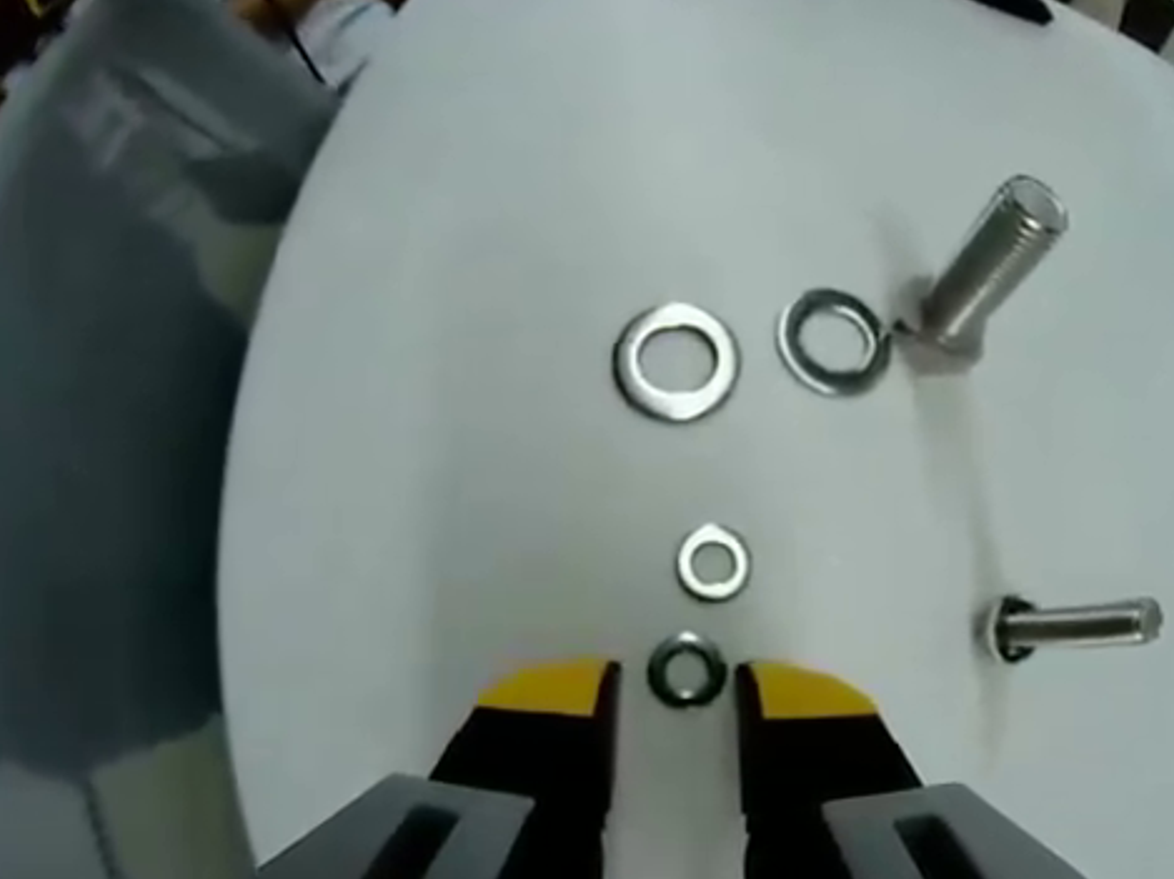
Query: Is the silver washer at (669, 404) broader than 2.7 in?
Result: No.
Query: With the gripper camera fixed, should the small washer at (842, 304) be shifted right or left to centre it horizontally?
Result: left
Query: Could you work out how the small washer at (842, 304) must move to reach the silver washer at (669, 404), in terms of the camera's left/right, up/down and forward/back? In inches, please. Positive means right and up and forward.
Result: [-2.1, -1.3, -0.4]
